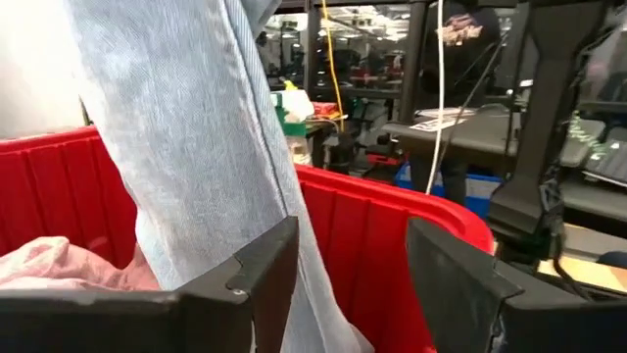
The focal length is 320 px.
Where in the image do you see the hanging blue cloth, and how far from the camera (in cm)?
(197,147), 14.0 cm

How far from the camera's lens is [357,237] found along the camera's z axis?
299 millimetres

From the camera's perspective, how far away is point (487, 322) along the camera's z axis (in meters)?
0.06

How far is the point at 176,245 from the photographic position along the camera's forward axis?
162 millimetres

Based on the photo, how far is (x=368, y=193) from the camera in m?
0.29

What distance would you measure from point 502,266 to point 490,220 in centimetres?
42.1

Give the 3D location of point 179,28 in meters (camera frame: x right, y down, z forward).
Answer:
(-0.054, -0.060, 0.125)

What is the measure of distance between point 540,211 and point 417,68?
0.67 meters

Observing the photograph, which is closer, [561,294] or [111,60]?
[561,294]

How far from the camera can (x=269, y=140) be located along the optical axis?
13.0 cm

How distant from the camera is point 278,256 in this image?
78 millimetres

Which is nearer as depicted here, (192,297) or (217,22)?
(192,297)

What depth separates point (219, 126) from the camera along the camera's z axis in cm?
13.4

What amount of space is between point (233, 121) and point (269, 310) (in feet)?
0.27

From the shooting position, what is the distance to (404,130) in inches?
40.27

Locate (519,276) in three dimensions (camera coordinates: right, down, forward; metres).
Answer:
(0.044, 0.020, 0.067)

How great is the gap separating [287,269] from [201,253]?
9.0cm

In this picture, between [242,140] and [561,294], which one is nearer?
[561,294]
